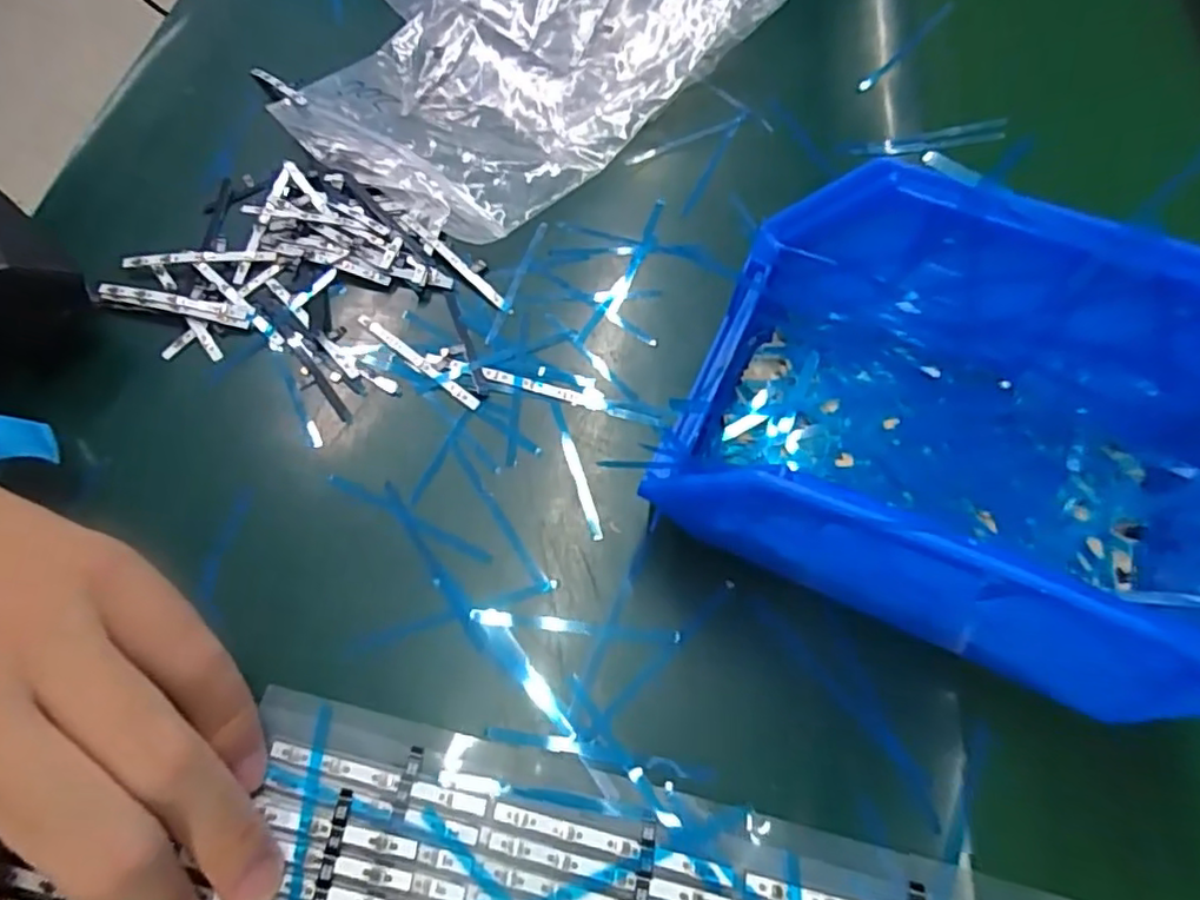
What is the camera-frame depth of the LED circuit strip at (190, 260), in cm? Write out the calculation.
Edges: (121, 262), (274, 253)
Actual span parallel to the image plane ≈ 6.1 cm
Span in the image = sqrt((274 - 121)^2 + (262 - 253)^2) = 153 px
Focal length ≈ 720 px
Depth = focal length * actual span / span in the image = 720 * 6.1 / 153 = 28.7 cm
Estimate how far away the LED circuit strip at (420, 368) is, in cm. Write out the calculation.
Edges: (360, 319), (479, 407)
Actual span parallel to the image plane ≈ 5.4 cm
Span in the image = sqrt((479 - 360)^2 + (407 - 319)^2) = 148 px
Depth = focal length * actual span / span in the image = 720 * 5.4 / 148 = 26.3 cm
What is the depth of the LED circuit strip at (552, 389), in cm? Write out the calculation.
Edges: (480, 374), (607, 403)
Actual span parallel to the image plane ≈ 4.5 cm
Span in the image = sqrt((607 - 480)^2 + (403 - 374)^2) = 130 px
Depth = focal length * actual span / span in the image = 720 * 4.5 / 130 = 24.9 cm
